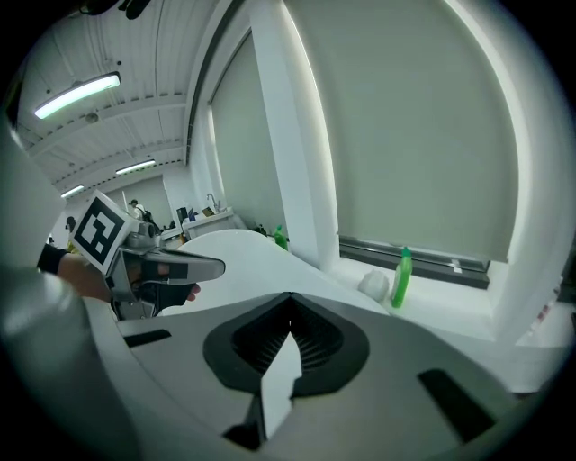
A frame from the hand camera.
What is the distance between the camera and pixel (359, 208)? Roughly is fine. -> Its depth is about 56 centimetres.
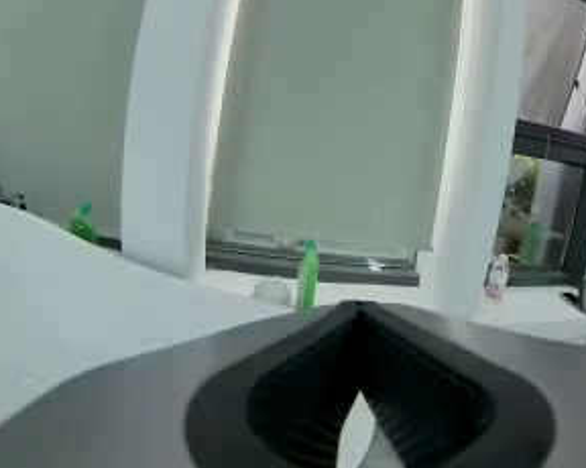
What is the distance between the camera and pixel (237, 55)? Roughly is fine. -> Its depth is about 84 centimetres.
